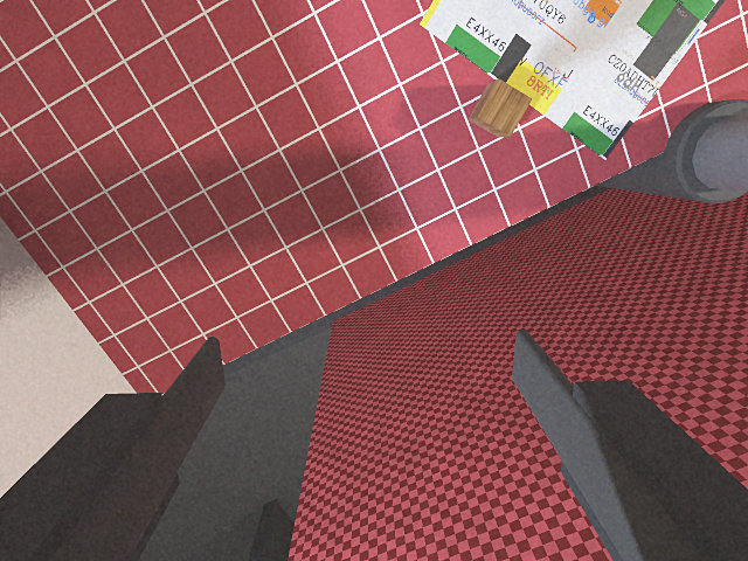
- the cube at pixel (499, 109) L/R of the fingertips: Right
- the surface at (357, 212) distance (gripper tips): 26.7 cm
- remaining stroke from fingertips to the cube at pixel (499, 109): 23.6 cm
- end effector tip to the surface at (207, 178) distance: 30.9 cm
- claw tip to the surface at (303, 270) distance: 27.7 cm
